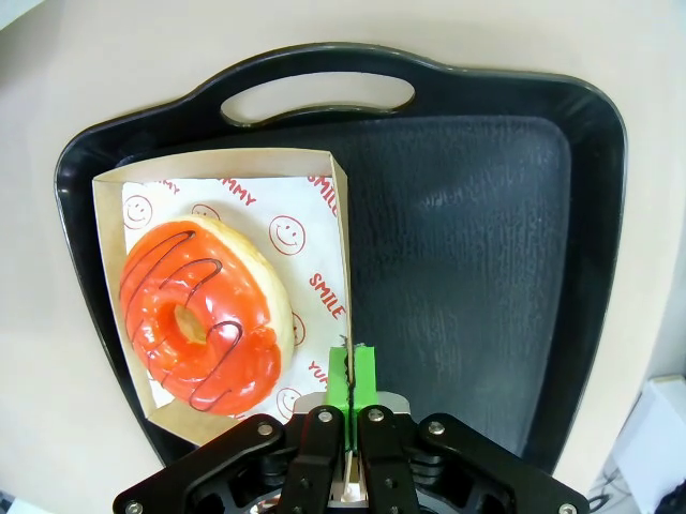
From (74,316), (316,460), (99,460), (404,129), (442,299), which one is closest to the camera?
(316,460)

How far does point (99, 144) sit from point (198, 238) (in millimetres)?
80

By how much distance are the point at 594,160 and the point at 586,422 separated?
0.208m

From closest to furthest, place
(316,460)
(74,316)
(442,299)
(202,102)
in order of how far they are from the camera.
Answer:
(316,460), (202,102), (442,299), (74,316)

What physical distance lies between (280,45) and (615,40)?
176 millimetres

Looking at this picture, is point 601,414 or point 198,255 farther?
point 601,414

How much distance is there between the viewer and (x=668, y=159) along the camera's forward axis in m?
0.166

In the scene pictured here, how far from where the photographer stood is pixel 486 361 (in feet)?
0.713

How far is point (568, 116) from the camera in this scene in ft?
0.504

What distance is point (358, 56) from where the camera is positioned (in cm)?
13.1

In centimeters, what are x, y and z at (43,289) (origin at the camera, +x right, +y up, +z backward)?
(-21.8, -1.7, -22.2)

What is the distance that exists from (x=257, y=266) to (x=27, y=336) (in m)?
0.252

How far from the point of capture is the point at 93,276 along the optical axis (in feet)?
0.619

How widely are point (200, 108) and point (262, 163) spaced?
40mm

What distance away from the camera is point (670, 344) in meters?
1.233

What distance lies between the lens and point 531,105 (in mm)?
155

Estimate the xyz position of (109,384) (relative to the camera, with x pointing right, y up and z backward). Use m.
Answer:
(-0.180, -0.092, -0.252)

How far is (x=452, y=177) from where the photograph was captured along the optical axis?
178mm

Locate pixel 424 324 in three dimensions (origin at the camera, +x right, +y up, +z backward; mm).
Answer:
(44, -32, -209)

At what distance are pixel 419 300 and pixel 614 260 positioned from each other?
10.6cm

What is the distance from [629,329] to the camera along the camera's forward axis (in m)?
0.211

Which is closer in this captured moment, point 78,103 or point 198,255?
point 198,255

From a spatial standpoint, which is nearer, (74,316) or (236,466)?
(236,466)
